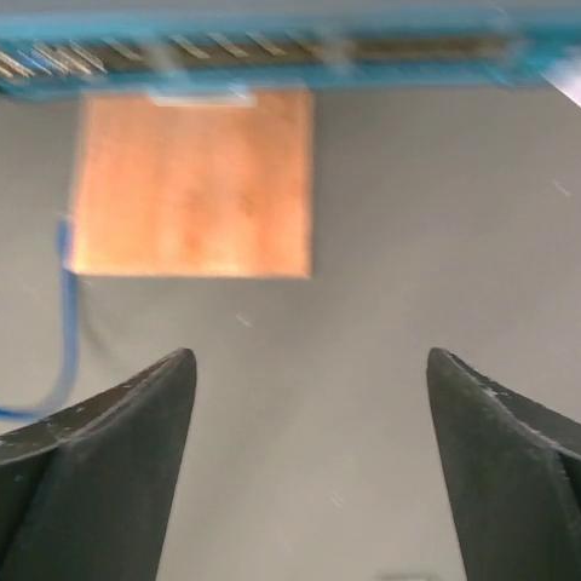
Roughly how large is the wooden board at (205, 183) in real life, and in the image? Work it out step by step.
True span ≈ 22.7 cm
Edge pixels: (75, 183), (310, 183)
Span in pixels = 310 - 75 = 235 px
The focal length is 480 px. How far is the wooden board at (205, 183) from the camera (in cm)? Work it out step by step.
Distance = focal length * true span / span in pixels = 480 * 22.7 / 235 = 46.4 cm
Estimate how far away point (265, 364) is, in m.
0.440
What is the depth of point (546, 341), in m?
0.450
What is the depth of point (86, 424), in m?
0.086
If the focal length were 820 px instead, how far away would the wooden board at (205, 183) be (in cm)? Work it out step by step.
Distance = focal length * true span / span in pixels = 820 * 22.7 / 235 = 79.2 cm
